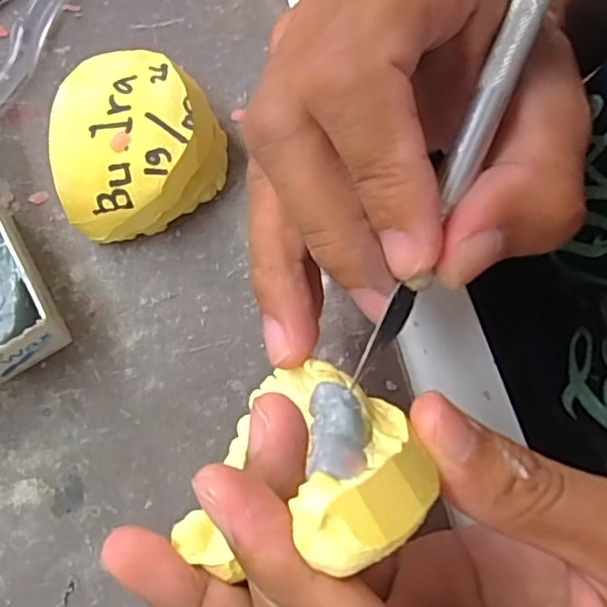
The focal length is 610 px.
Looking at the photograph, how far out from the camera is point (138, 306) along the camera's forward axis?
0.20 metres

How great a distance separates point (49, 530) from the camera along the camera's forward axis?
179mm

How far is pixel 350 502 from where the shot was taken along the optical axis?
111mm

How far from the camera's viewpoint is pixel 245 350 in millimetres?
202

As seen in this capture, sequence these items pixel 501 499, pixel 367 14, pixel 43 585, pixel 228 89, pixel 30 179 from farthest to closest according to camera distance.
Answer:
pixel 228 89 > pixel 30 179 > pixel 43 585 > pixel 501 499 > pixel 367 14

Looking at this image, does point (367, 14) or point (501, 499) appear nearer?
point (367, 14)

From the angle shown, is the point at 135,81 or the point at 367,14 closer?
the point at 367,14

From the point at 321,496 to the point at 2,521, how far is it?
119 mm

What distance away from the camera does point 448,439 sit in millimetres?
139

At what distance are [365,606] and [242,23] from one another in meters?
0.20

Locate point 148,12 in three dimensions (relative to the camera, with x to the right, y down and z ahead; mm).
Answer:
(-62, -117, 225)

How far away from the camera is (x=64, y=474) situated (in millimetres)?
183

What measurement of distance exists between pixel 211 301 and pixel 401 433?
0.09 metres

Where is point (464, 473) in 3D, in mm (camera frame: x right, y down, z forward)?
(32, 35, 140)

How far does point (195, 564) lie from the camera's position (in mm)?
149

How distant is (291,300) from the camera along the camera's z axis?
0.15 m

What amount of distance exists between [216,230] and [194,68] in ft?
0.22

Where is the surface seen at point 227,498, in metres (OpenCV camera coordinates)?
(-0.014, 0.034, 0.109)

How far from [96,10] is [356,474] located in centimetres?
20.3

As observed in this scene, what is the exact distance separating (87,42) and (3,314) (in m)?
0.12

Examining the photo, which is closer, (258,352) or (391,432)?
(391,432)

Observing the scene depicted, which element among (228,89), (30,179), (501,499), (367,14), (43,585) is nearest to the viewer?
(367,14)

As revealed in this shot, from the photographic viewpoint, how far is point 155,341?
0.646 feet
